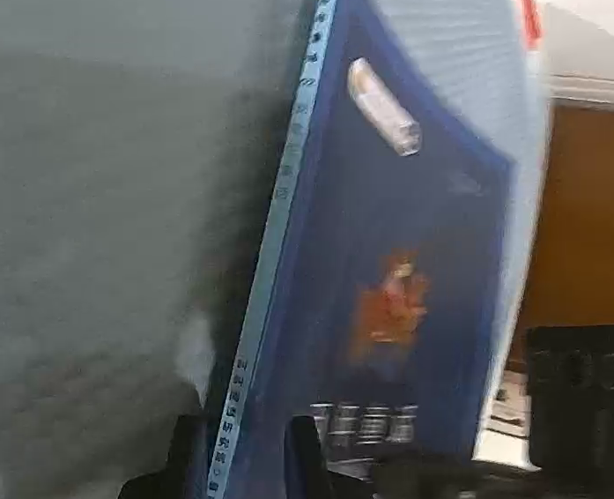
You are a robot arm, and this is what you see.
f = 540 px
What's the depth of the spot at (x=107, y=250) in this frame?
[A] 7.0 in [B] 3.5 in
B
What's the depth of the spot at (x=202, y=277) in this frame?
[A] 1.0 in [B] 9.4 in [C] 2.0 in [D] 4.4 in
D
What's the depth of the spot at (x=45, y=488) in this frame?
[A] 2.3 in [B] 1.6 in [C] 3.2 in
C
